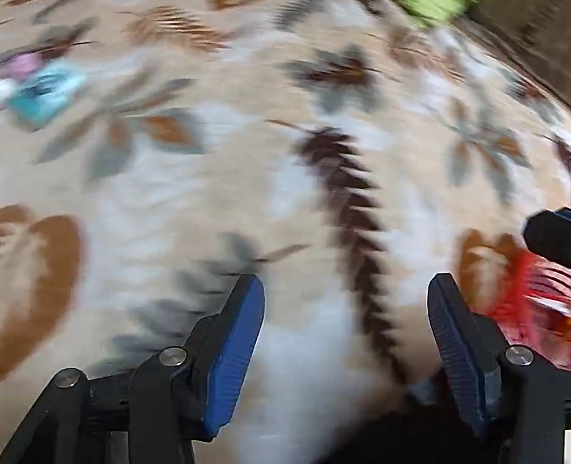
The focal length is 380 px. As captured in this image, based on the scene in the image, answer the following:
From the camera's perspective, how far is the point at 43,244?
22.4cm

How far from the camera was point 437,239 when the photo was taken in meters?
0.291

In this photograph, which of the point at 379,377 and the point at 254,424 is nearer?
the point at 254,424

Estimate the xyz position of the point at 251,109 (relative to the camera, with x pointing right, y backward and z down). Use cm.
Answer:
(-3.4, -34.6, -11.4)

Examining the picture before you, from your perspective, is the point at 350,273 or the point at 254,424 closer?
the point at 254,424

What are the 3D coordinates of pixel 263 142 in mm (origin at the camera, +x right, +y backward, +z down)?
(-20, -321, -76)

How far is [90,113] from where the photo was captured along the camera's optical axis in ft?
1.000

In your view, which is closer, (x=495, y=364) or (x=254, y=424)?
(x=495, y=364)

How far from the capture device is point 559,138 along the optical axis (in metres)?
0.436

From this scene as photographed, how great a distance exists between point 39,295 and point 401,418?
241 mm

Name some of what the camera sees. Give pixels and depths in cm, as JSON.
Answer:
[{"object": "plush leaf-printed blanket", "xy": [152, 156], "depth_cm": 29.0}, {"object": "teal packet", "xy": [47, 94], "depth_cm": 28.3}]

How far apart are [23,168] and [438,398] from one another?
36.2 cm

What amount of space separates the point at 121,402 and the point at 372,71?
1.488 feet

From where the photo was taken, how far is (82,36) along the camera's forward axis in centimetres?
37.7

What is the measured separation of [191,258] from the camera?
242 mm

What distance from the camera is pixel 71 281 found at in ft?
0.700

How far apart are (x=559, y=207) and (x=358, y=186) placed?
27.1 centimetres

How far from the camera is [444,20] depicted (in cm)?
59.6
